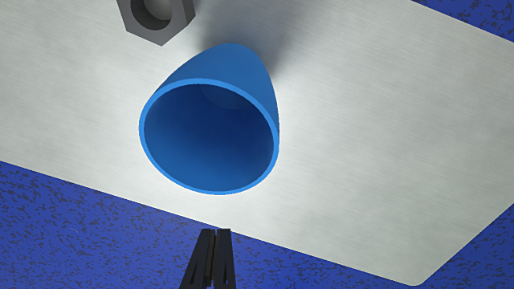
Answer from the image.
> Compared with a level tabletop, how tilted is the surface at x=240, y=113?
75 degrees
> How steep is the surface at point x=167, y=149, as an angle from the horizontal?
86 degrees
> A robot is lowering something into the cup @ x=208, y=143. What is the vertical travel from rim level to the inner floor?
0.073 metres
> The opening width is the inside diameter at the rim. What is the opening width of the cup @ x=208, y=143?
0.066 metres
